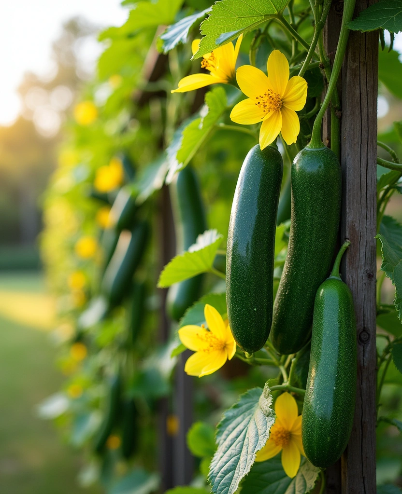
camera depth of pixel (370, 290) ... 53.9 cm
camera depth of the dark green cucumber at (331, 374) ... 48.8 cm
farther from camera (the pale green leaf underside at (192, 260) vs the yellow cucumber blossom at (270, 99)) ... the pale green leaf underside
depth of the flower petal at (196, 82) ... 57.5 cm
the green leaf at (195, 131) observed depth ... 63.3 cm
